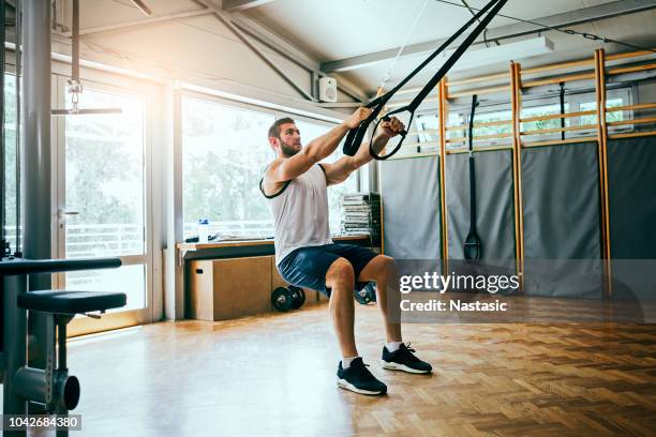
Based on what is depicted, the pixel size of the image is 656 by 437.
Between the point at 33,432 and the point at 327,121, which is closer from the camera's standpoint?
the point at 33,432

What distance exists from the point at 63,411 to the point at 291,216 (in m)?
1.45

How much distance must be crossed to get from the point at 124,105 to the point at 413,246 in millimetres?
3609

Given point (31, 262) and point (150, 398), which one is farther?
point (150, 398)

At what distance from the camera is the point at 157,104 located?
4789 mm

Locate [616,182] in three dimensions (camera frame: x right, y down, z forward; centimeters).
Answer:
(294, -36, 514)

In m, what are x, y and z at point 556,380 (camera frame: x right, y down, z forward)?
(1.18, 0.83, 2.60)

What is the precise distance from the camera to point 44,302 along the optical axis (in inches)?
65.2

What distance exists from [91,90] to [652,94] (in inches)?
231

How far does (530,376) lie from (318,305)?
3.07m

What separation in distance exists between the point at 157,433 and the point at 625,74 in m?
5.68

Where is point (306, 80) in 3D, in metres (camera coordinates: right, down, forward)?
(-0.28, -1.76, 6.46)

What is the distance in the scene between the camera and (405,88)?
7.12 meters

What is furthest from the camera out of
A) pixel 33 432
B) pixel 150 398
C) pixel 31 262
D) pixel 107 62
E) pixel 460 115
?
pixel 460 115

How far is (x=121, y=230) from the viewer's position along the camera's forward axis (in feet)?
14.8

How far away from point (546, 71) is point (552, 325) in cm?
310

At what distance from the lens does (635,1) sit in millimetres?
5062

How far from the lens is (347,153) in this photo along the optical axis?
248 cm

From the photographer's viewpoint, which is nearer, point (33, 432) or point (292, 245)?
point (33, 432)

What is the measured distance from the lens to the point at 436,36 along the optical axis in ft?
19.6

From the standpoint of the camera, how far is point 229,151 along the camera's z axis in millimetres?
5582

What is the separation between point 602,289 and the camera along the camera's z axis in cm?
524

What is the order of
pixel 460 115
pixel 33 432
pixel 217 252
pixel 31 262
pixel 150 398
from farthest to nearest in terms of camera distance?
pixel 460 115 > pixel 217 252 > pixel 150 398 > pixel 33 432 > pixel 31 262
